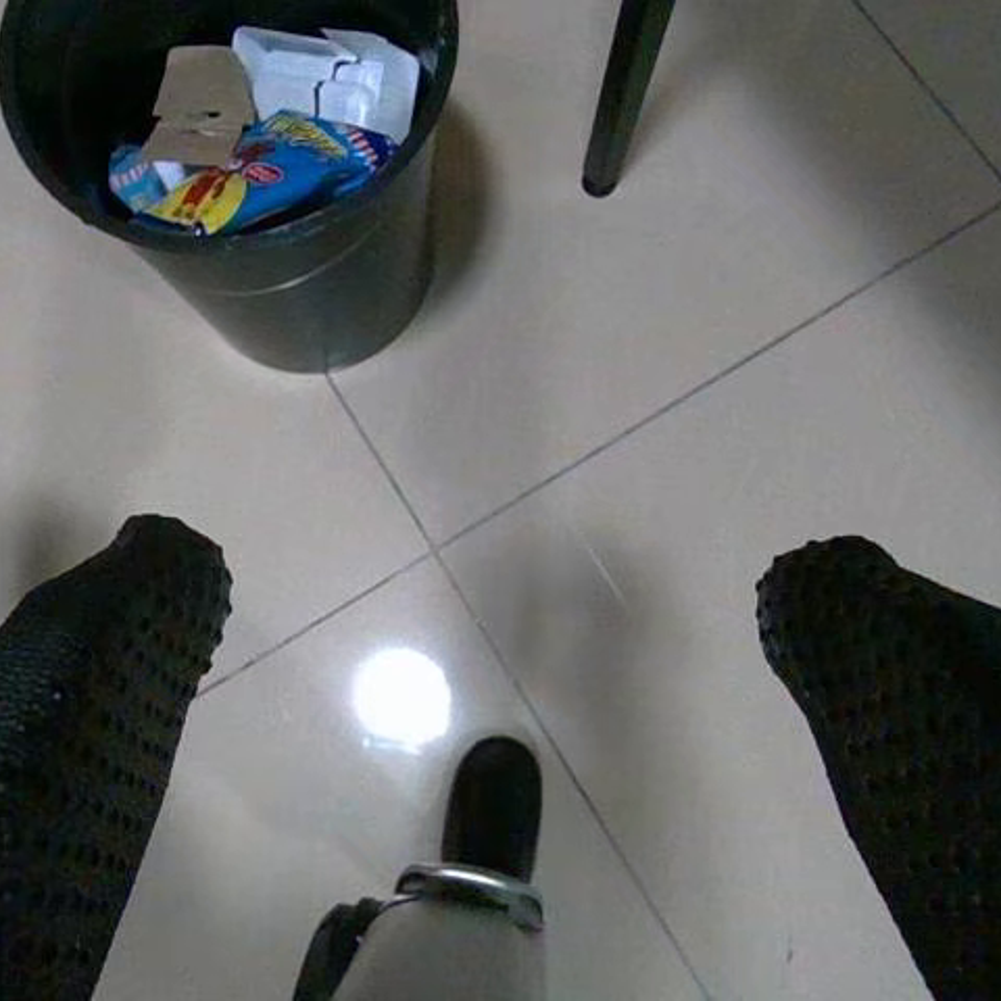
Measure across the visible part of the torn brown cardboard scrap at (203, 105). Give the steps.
Physical span ≈ 6.2 cm
Endpoints: (158, 101), (253, 111)
Span in pixels = sqrt((253 - 158)^2 + (111 - 101)^2) = 96 px
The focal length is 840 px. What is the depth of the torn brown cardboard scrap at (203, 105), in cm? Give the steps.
Distance = focal length * physical span / span in pixels = 840 * 6.2 / 96 = 54.2 cm
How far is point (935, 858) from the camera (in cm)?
7.1
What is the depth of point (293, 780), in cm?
64.2
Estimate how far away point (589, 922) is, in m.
0.618
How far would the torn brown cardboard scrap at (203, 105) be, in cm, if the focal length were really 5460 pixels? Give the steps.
Distance = focal length * physical span / span in pixels = 5460 * 6.2 / 96 = 352.6 cm
